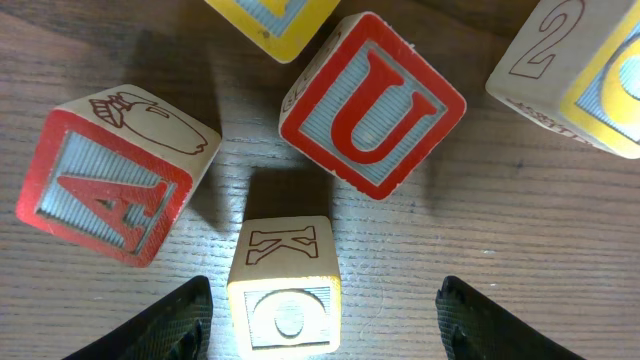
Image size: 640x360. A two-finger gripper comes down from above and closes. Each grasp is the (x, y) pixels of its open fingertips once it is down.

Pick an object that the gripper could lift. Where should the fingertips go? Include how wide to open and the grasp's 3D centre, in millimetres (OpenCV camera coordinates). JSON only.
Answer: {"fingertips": [[48, 108], [234, 203]], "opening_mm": 53, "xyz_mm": [-48, -6, 90]}

